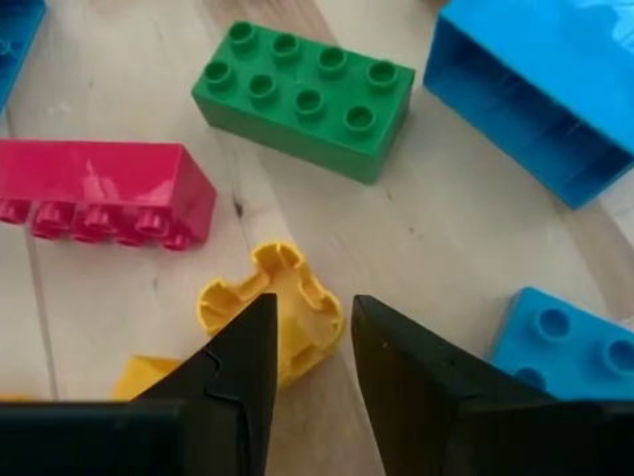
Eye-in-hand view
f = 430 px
The gap between the jaw tips and the green brick located at (303, 98) is about 7 cm.
In the gripper frame, the red brick located at (91, 192)'s up/down displacement from the approach line is 3 cm up.
The red brick located at (91, 192) has a depth from the camera of 12 cm.
